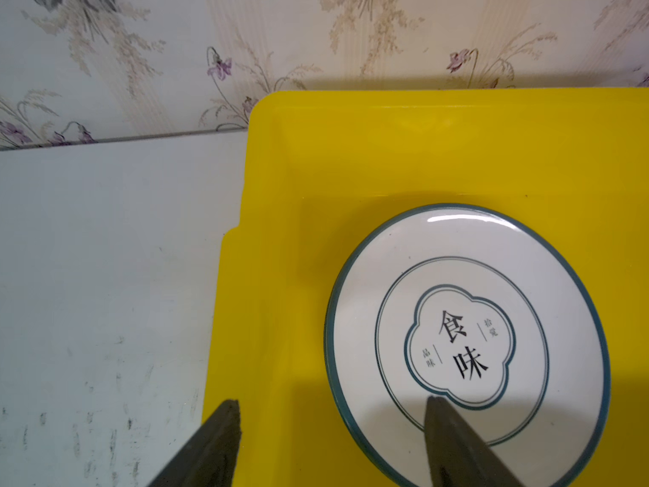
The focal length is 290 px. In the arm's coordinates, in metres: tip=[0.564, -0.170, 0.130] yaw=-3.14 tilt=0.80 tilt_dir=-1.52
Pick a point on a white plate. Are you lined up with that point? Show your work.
White plate: at (460, 314)
Where the gripper would land, going straight down: (339, 389)
Offset right in the picture ≈ 0.086 m
Offset up in the picture ≈ 0.045 m
Picture right, in the arm's axes = (cos(yaw), sin(yaw)) = (cos(-3.14), sin(-3.14)) = (-1.000, -0.002)
Picture up, in the arm's axes = (-sin(yaw), cos(yaw)) = (0.002, -1.000)
Move = offset right * picture right + offset up * picture up = 0.086 * (-1.000, -0.002) + 0.045 * (0.002, -1.000) = (-0.086, -0.045) m
Goal = tip + move = (0.564, -0.170) + (-0.086, -0.045) = (0.478, -0.215) m
Length of the move = sqrt((-0.086)^2 + (-0.045)^2) = 0.097 m
Lined up (within 0.02 m)? 0.097 >= 0.02, so no
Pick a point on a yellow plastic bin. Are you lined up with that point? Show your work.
Yellow plastic bin: at (619, 169)
Where the gripper would land, going straight down: (339, 389)
Offset right in the picture ≈ 0.211 m
Offset up in the picture ≈ 0.142 m
Picture right, in the arm's axes = (cos(yaw), sin(yaw)) = (cos(-3.14), sin(-3.14)) = (-1.000, -0.002)
Picture up, in the arm's axes = (-sin(yaw), cos(yaw)) = (0.002, -1.000)
Move = offset right * picture right + offset up * picture up = 0.211 * (-1.000, -0.002) + 0.142 * (0.002, -1.000) = (-0.211, -0.142) m
Goal = tip + move = (0.564, -0.170) + (-0.211, -0.142) = (0.353, -0.312) m
Length of the move = sqrt((-0.211)^2 + (-0.142)^2) = 0.254 m
Lined up (within 0.02 m)? 0.254 >= 0.02, so no
